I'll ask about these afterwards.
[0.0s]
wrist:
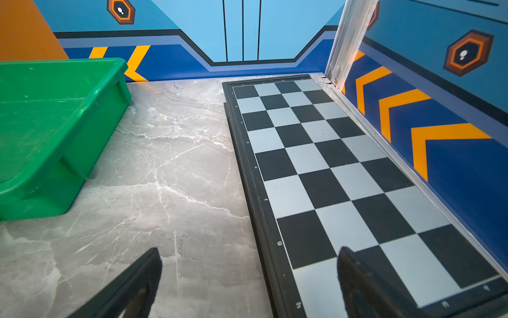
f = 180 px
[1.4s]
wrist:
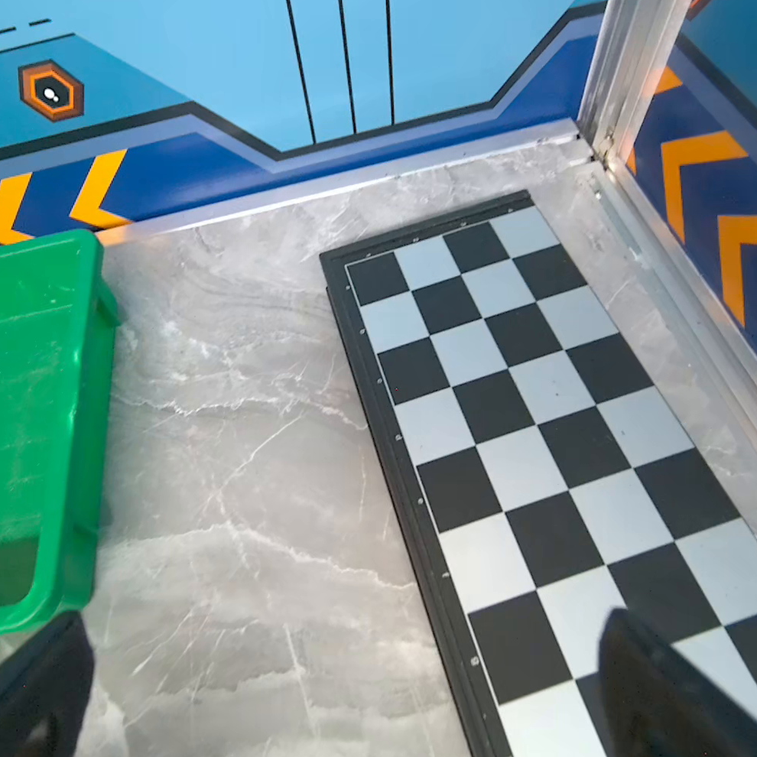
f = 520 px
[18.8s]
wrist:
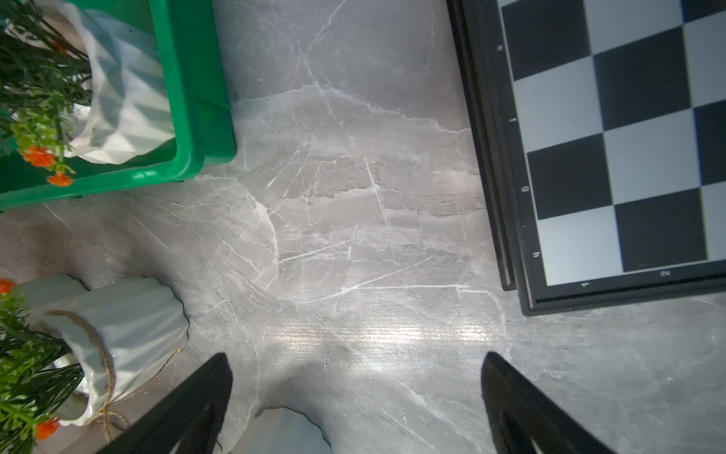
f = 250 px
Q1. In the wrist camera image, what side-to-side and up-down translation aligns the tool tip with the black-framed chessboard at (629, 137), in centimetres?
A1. right: 13.6 centimeters, then up: 6.7 centimeters

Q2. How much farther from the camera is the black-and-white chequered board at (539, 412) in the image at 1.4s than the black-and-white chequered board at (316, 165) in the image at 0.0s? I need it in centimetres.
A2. 10.3 centimeters

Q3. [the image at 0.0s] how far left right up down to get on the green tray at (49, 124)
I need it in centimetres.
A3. left: 31.9 centimeters, then up: 0.4 centimeters

